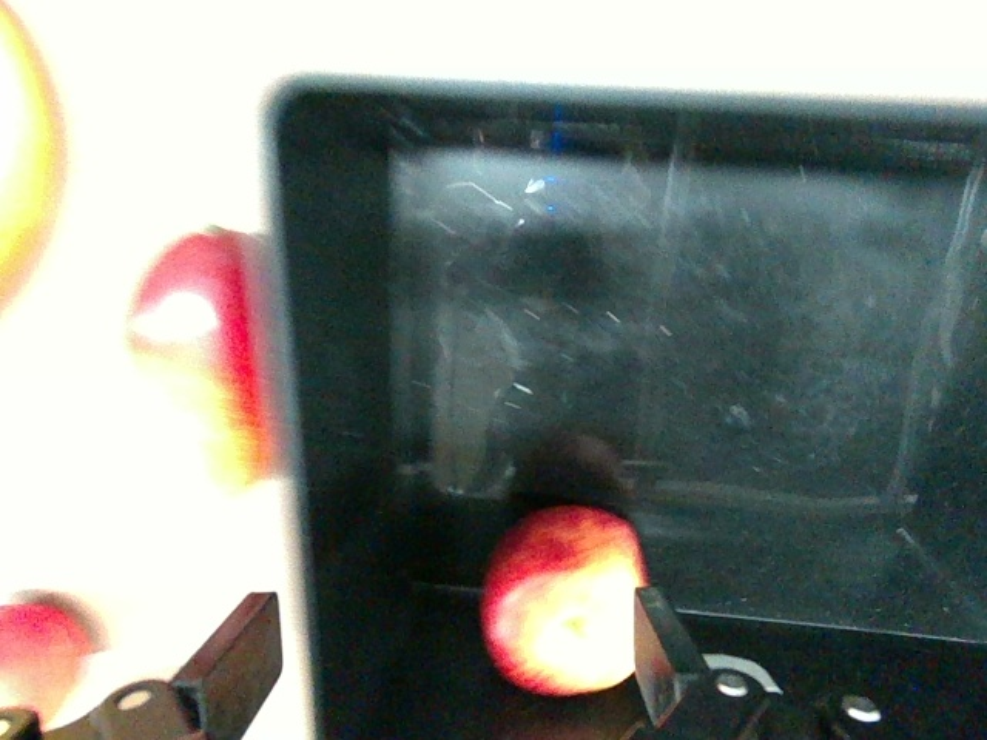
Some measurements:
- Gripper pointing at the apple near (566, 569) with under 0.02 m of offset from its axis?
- No
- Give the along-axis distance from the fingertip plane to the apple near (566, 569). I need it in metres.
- About 0.068 m.
